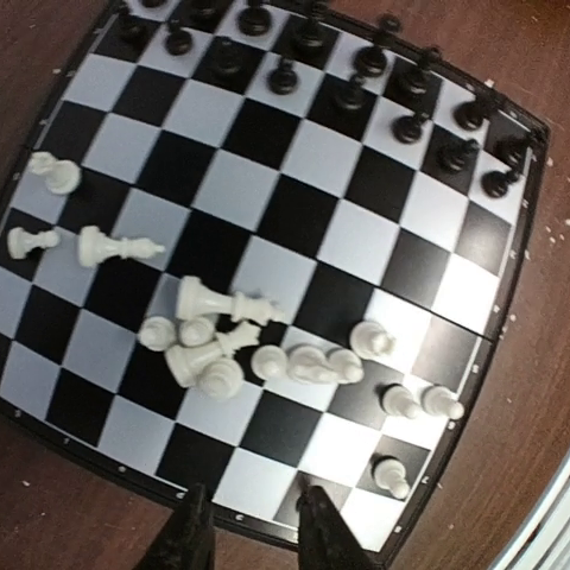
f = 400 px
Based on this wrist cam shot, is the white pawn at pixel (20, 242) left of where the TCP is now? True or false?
true
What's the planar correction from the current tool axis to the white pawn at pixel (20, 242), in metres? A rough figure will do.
left 0.11 metres, up 0.04 metres
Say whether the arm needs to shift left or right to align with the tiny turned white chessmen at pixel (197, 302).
left
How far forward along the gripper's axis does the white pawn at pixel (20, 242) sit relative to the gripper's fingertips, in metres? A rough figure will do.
approx. 0.10 metres
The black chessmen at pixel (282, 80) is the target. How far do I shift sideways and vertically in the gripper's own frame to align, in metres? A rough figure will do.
right 0.01 metres, up 0.11 metres
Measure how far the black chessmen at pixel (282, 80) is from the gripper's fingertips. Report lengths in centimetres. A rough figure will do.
approx. 18 centimetres
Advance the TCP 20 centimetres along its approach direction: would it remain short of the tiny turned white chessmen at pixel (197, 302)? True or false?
false
